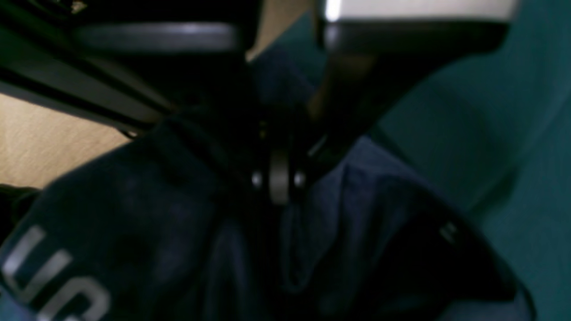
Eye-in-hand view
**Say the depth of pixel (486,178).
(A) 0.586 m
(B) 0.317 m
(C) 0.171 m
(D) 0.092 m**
(C) 0.171 m

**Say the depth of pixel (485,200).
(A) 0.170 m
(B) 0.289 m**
(A) 0.170 m

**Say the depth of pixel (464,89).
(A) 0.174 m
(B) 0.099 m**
(A) 0.174 m

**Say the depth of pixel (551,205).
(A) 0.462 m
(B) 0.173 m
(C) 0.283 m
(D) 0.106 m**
(B) 0.173 m

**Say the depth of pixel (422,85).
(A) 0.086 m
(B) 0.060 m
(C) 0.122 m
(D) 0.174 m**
(D) 0.174 m

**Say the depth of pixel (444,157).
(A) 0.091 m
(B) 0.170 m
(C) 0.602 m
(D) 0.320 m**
(B) 0.170 m

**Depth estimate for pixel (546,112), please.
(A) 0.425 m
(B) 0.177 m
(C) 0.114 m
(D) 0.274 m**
(B) 0.177 m

